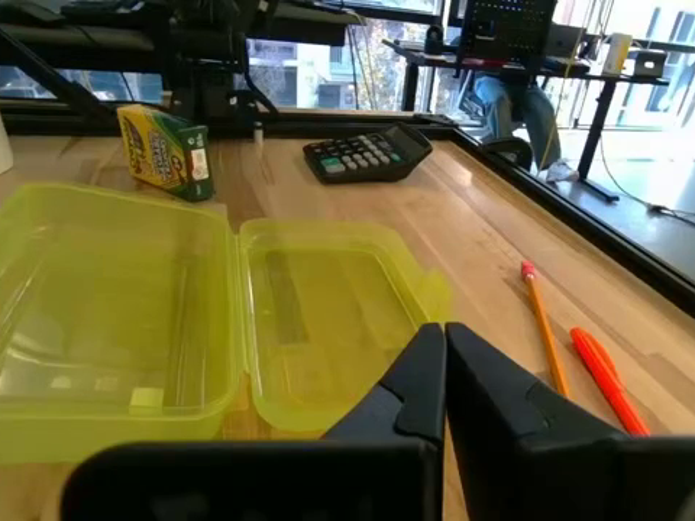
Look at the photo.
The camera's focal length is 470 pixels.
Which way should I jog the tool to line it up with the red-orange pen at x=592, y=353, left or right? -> right
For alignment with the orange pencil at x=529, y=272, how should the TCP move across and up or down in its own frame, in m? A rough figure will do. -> right 0.10 meters, down 0.10 meters
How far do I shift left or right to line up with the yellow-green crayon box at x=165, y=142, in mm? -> left 243 millimeters
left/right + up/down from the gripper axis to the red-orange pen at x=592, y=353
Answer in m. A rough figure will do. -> right 0.12 meters, down 0.12 meters
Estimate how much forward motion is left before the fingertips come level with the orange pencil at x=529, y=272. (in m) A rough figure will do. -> 0.30 meters
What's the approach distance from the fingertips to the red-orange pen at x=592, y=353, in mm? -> 189 millimeters
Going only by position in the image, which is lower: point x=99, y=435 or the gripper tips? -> point x=99, y=435
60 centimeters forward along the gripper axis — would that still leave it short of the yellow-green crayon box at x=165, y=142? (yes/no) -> no
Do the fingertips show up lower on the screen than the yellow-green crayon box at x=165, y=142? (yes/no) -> yes
